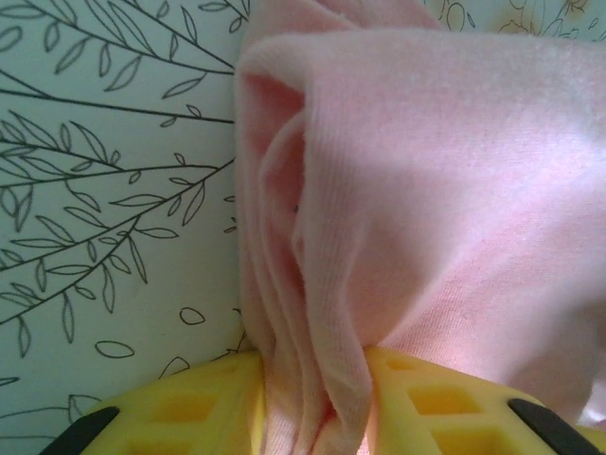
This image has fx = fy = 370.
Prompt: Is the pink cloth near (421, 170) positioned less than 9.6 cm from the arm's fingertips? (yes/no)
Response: yes

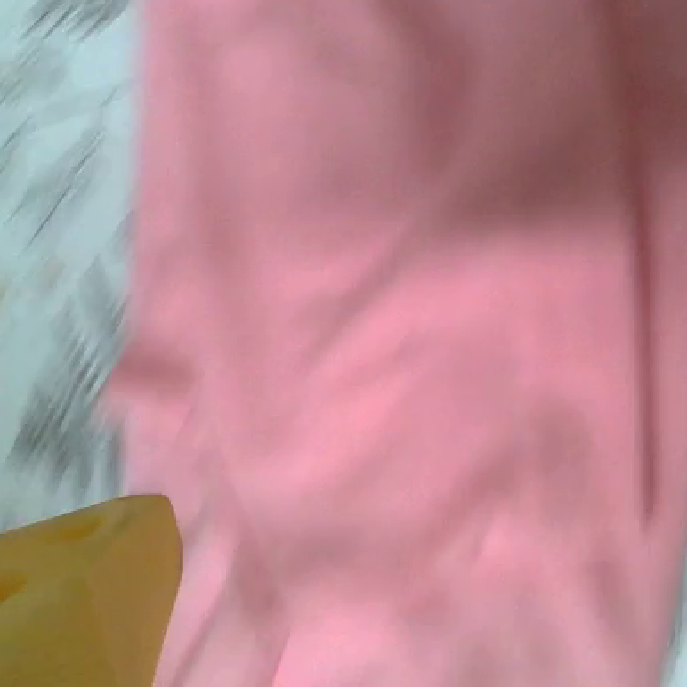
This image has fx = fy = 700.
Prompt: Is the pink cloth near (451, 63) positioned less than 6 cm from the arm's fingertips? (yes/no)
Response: no

